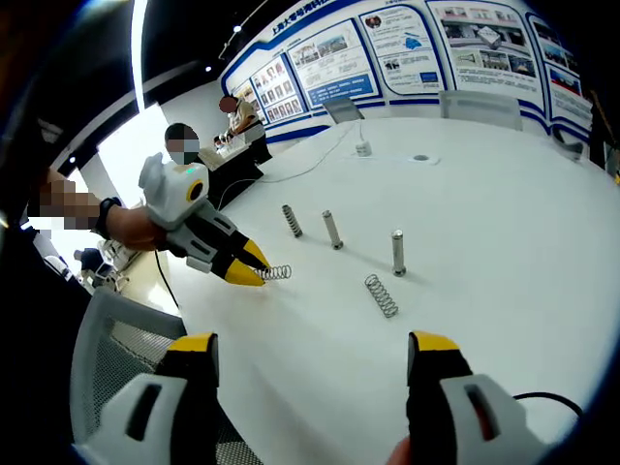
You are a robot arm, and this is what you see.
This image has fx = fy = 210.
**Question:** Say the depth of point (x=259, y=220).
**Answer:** The depth is 0.433 metres.

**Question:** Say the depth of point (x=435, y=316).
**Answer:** The depth is 0.162 metres.

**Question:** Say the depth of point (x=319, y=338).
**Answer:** The depth is 0.189 metres.

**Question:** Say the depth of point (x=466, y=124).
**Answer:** The depth is 0.572 metres.

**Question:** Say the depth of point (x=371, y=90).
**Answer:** The depth is 1.762 metres.

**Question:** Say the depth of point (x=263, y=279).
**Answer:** The depth is 0.247 metres.

